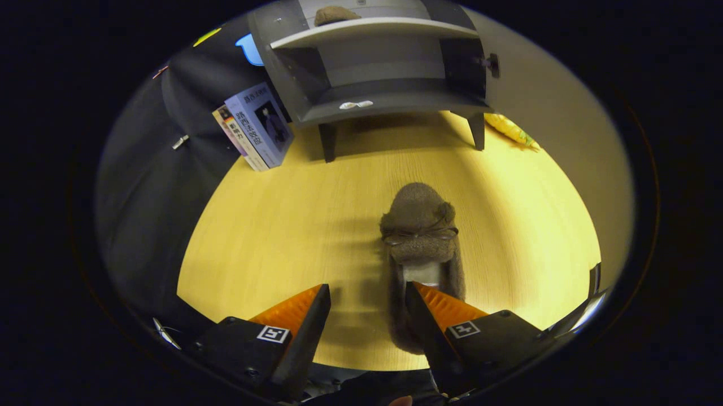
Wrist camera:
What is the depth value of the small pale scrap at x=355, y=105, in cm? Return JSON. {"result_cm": 26.7}
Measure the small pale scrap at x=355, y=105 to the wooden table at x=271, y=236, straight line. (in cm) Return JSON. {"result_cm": 29.5}
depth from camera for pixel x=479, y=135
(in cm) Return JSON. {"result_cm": 28.1}
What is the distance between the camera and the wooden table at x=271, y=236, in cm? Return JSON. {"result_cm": 28.7}
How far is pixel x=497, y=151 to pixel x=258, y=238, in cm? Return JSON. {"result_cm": 51.4}
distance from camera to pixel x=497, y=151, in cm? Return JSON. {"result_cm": 30.1}
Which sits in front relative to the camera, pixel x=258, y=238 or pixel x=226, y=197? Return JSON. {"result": "pixel x=258, y=238"}
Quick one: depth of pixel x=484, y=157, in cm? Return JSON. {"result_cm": 29.8}
